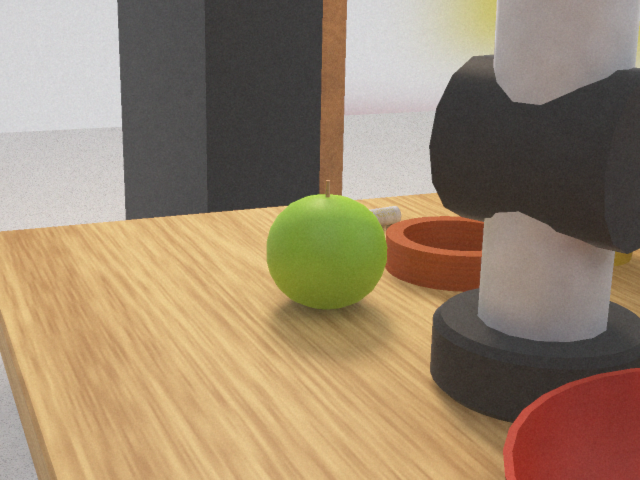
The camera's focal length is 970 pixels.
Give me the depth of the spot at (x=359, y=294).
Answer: approximately 0.568 meters
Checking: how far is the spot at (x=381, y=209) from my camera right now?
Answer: approximately 0.766 meters
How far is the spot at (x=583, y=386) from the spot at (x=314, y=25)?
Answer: approximately 1.235 meters
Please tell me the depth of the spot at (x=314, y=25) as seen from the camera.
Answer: approximately 1.531 meters
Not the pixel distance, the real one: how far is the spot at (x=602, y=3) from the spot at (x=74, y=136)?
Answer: approximately 4.478 meters
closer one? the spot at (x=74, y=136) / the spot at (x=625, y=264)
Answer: the spot at (x=625, y=264)
